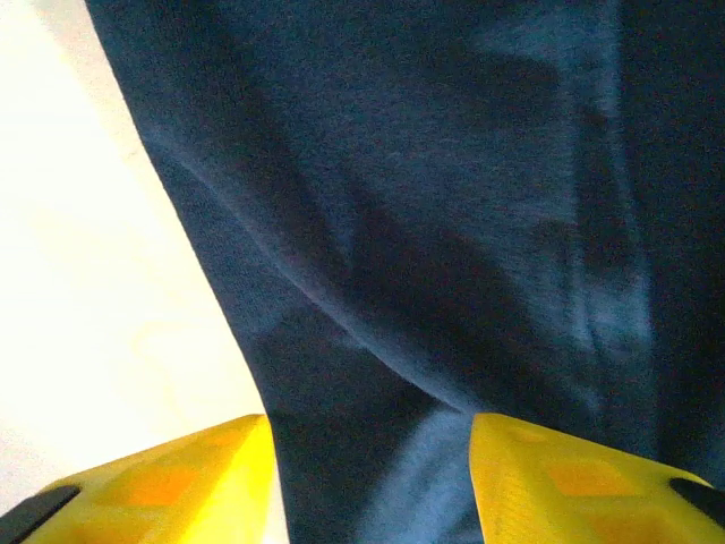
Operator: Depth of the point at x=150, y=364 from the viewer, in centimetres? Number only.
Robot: 14.0
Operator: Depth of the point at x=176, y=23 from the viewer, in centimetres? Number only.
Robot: 9.8
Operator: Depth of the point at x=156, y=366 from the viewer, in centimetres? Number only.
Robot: 14.0
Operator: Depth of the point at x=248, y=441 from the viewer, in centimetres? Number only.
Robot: 7.9
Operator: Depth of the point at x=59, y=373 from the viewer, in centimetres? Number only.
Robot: 14.6
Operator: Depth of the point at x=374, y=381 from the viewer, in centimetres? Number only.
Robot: 12.8
